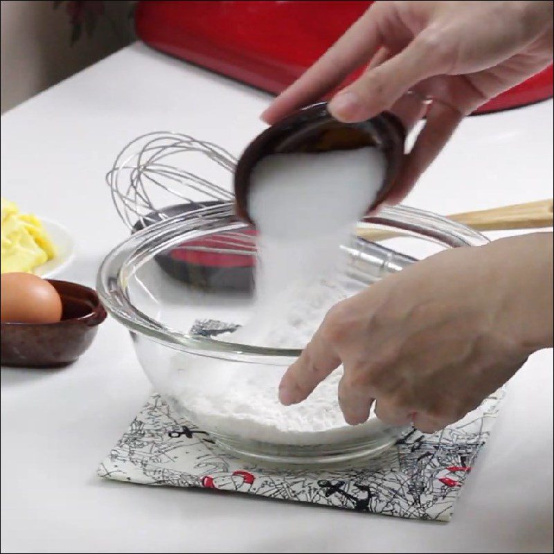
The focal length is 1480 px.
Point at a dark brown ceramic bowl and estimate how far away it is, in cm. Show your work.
Position in the image: (321, 140)
Edges: (239, 158), (404, 131)
Size in the image = √((404 - 239)² + (158 - 131)²) = 167 px
Physical size ≈ 9.3 cm
Distance = focal length · physical size / size in the image = 1480 · 9.3 / 167 = 82.4 cm
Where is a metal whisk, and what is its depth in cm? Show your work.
Position in the image: (172, 181)
Edges: (114, 163), (399, 269)
Size in the image = √((399 - 114)² + (269 - 163)²) = 304 px
Physical size ≈ 22.1 cm
Distance = focal length · physical size / size in the image = 1480 · 22.1 / 304 = 107.6 cm
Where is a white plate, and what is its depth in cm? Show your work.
Position in the image: (61, 250)
Edges: (53, 276), (59, 224)
Size in the image = √((59 - 53)² + (276 - 224)²) = 52 px
Physical size ≈ 3.6 cm
Distance = focal length · physical size / size in the image = 1480 · 3.6 / 52 = 102.5 cm
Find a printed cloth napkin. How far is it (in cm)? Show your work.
Position in the image: (363, 487)
Edges: (111, 451), (469, 471)
Size in the image = √((469 - 111)² + (471 - 451)²) = 359 px
Physical size ≈ 19.0 cm
Distance = focal length · physical size / size in the image = 1480 · 19.0 / 359 = 78.3 cm
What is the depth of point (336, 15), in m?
1.413
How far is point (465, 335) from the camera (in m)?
0.690
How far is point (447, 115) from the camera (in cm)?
91.8
